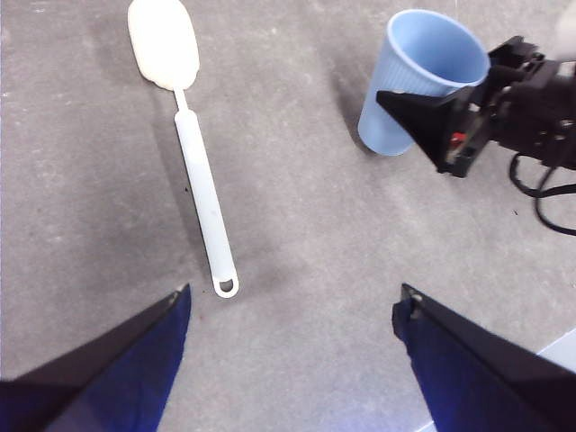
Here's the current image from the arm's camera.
Does the brush at [202, 194] sit within 0.05 metres of the gripper's aim axis? (yes/no) No
To get the cup at [423, 72] to the horizontal middle of the wrist-camera image, which way does it need to be moved sideways? Left
Does a 0.4 metres forward stroke of the gripper carry the fingertips past the cup at [423, 72]? (yes/no) Yes
To get the cup at [423, 72] to the brush at [202, 194], which way does it have to go in the frame: down or up? Down
